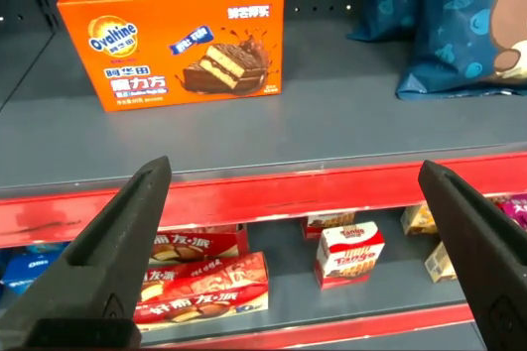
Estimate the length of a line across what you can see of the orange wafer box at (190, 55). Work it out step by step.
Real span ≈ 18.2 cm
Opposite edges: (79, 55), (281, 55)
Apparent span = 281 - 79 = 202 px
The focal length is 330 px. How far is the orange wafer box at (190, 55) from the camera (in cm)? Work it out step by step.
Depth = focal length × real span / apparent span = 330 × 18.2 / 202 = 29.7 cm
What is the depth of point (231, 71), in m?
0.33
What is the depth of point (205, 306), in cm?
54.8
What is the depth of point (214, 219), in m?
0.28
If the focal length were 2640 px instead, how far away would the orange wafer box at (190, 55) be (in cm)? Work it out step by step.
Depth = focal length × real span / apparent span = 2640 × 18.2 / 202 = 237.9 cm
